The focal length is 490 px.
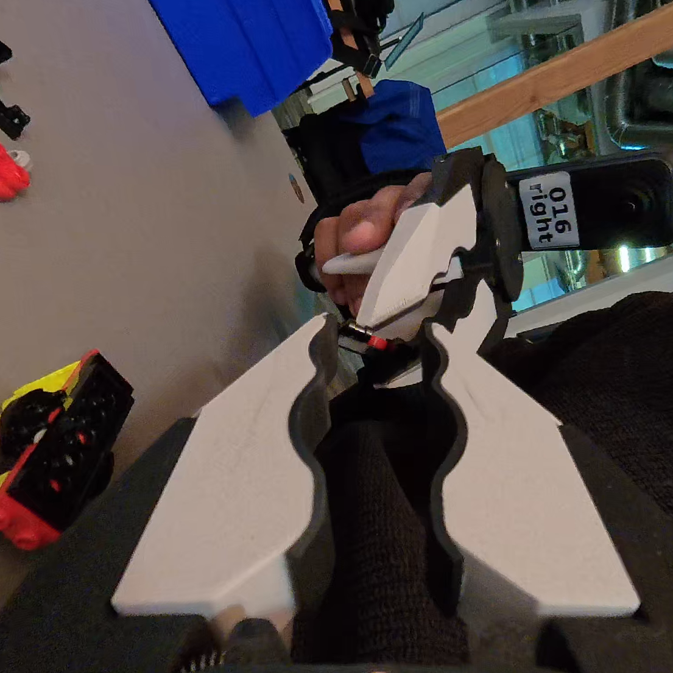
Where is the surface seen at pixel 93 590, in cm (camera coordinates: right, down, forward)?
(-3.1, 3.4, 6.6)

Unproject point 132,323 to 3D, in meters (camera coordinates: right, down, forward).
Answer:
(-0.077, -0.003, 0.201)

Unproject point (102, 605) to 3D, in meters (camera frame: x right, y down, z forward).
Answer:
(-0.030, 0.035, 0.064)

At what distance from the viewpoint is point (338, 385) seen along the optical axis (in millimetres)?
471

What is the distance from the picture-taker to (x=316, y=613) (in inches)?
7.80

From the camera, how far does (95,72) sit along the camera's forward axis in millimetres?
256

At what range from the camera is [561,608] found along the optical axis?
58mm

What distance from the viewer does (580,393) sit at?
0.276 metres

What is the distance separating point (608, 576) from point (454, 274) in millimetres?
194

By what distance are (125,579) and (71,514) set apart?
6.2 centimetres

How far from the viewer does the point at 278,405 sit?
0.099 m

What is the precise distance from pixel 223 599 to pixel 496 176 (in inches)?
9.13

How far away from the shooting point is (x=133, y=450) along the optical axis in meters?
0.172

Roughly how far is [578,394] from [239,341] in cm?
20.0

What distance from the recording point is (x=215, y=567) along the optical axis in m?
0.068

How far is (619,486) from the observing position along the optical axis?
7.5 cm
